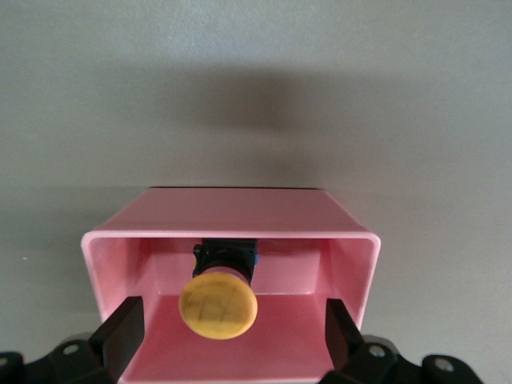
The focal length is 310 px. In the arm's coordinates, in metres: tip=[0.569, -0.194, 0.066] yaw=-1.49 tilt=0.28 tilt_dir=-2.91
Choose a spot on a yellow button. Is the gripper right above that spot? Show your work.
Yellow button: at (218, 303)
Going straight down, the gripper lands at: (237, 305)
Error right in the picture ≈ -0.009 m
Error up in the picture ≈ 0.014 m
Picture right, in the arm's axes = (cos(yaw), sin(yaw)) = (cos(-1.49), sin(-1.49)) = (0.081, -0.997)
Picture up, in the arm's axes = (-sin(yaw), cos(yaw)) = (0.997, 0.081)
Move = error right × picture right + error up × picture up = -0.009 × (0.081, -0.997) + 0.014 × (0.997, 0.081) = (0.013, 0.010) m
New position = tip + move = (0.569, -0.194) + (0.013, 0.010) = (0.582, -0.184) m
Distance to move = √(0.013² + 0.010²) = 0.016 m
Lined up (within 0.02 m)? 0.016 < 0.02, so yes
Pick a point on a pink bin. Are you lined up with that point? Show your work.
Pink bin: at (318, 255)
Going straight down, the gripper lands at: (237, 305)
Error right in the picture ≈ 0.060 m
Error up in the picture ≈ -0.016 m (measured parallel to the ground, though from here the point appears above the landing spot)
Picture right, in the arm's axes = (cos(yaw), sin(yaw)) = (cos(-1.49), sin(-1.49)) = (0.081, -0.997)
Picture up, in the arm's axes = (-sin(yaw), cos(yaw)) = (0.997, 0.081)
Move = error right × picture right + error up × picture up = 0.060 × (0.081, -0.997) + (-0.016) × (0.997, 0.081) = (-0.011, -0.061) m
New position = tip + move = (0.569, -0.194) + (-0.011, -0.061) = (0.558, -0.255) m
Distance to move = √((-0.011)² + (-0.061)²) = 0.062 m
Lined up (within 0.02 m)? 0.062 ≥ 0.02, so no
